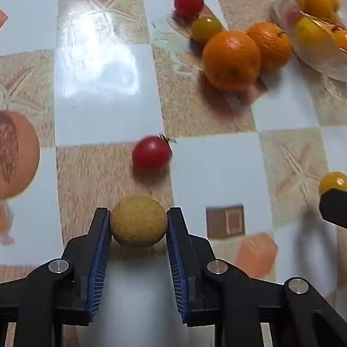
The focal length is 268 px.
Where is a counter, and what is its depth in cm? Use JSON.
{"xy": [102, 68], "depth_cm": 16.3}
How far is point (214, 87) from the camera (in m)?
0.170
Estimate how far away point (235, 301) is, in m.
0.062
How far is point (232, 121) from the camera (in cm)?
16.6
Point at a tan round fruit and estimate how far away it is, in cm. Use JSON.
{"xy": [138, 220], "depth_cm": 10.7}
